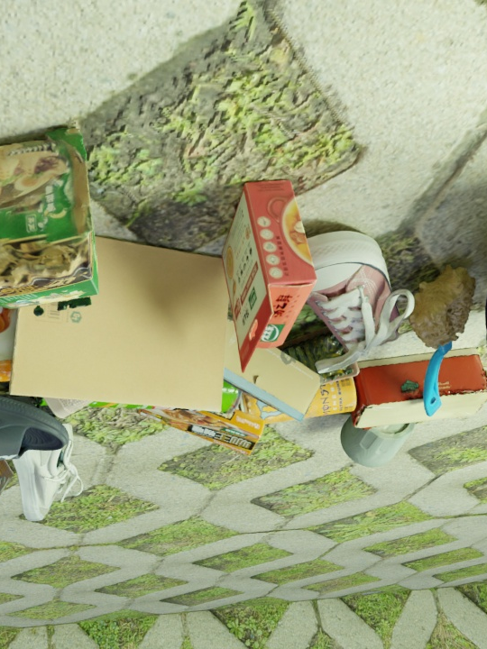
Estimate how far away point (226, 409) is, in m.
0.900
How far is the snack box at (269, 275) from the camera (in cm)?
71.4
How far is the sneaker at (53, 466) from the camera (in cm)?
116.1
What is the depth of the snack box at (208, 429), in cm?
103.7
